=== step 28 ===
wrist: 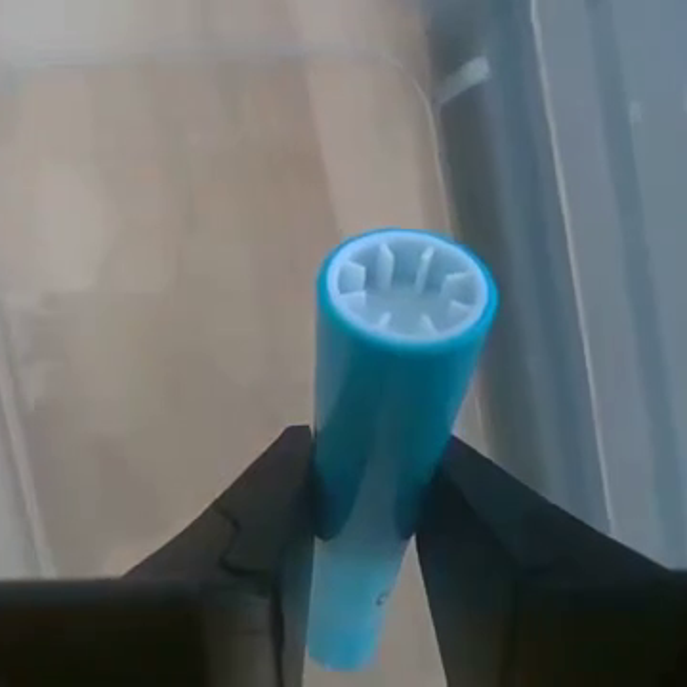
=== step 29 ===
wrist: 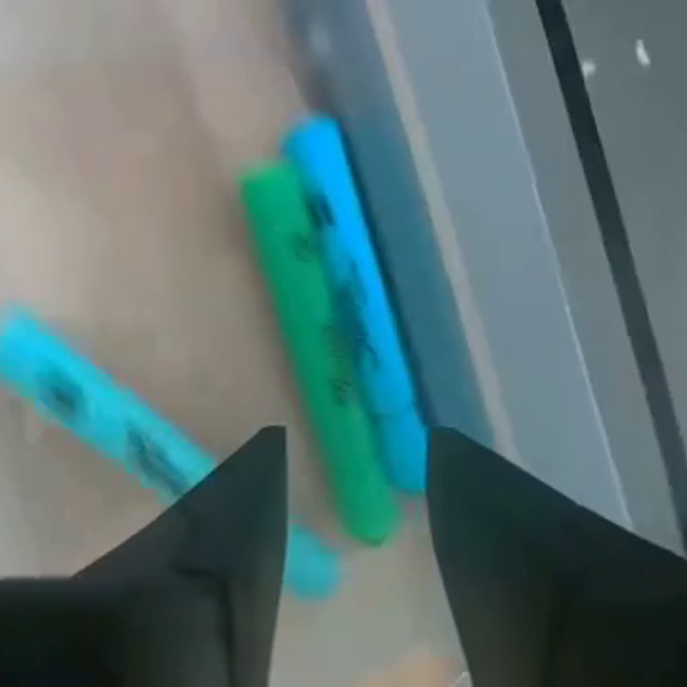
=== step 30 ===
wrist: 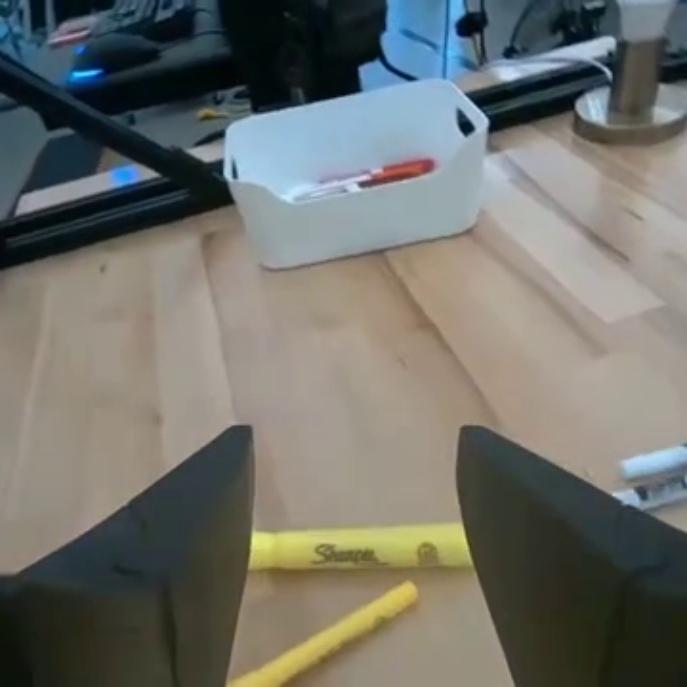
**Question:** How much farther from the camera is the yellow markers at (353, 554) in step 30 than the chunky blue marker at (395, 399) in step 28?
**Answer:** 0.20 m

